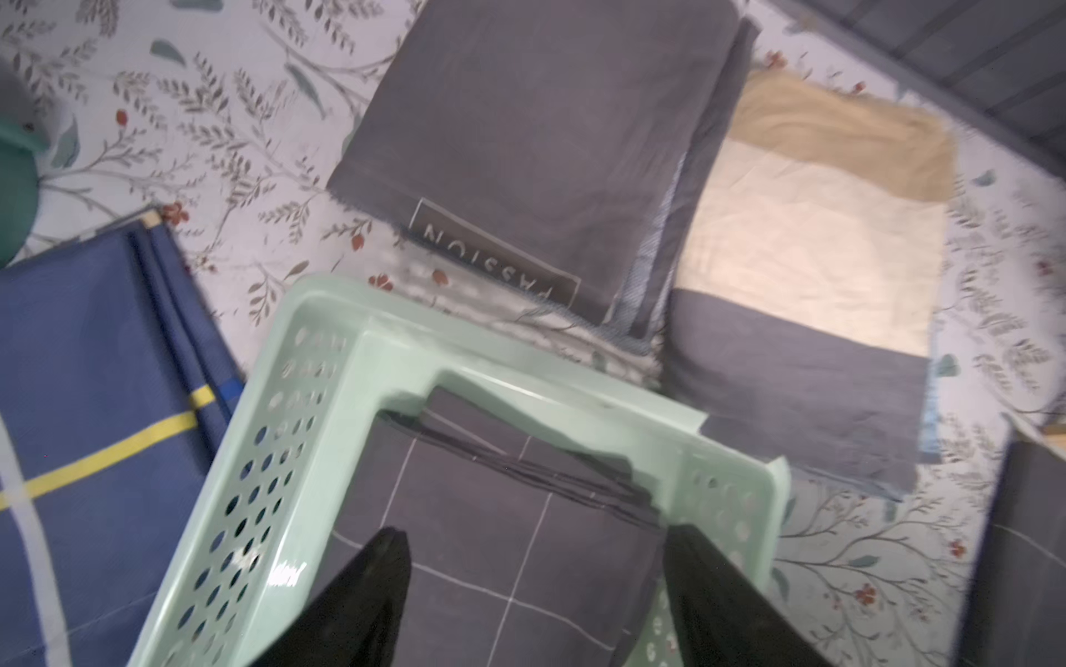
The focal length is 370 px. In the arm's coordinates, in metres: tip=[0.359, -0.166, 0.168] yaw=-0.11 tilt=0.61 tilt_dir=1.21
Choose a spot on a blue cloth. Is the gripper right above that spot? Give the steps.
Blue cloth: pixel (97, 375)
Going straight down, the gripper lands at: (492, 444)
Offset right in the image: about -0.218 m
Offset up in the image: about 0.040 m
Image right, in the arm's axes = (cos(yaw), sin(yaw)) = (cos(-0.11), sin(-0.11)) = (0.994, -0.110)
Image up, in the arm's axes = (-sin(yaw), cos(yaw)) = (0.110, 0.994)
Move = offset right * image right + offset up * image up = -0.218 * (0.994, -0.110) + 0.040 * (0.110, 0.994) = (-0.212, 0.064) m
Target = tip + move = (0.359, -0.166) + (-0.212, 0.064) = (0.147, -0.102) m
Length of the move = sqrt((-0.212)^2 + 0.064^2) = 0.221 m
Lined up (within 0.02 m)? 0.221 >= 0.02, so no
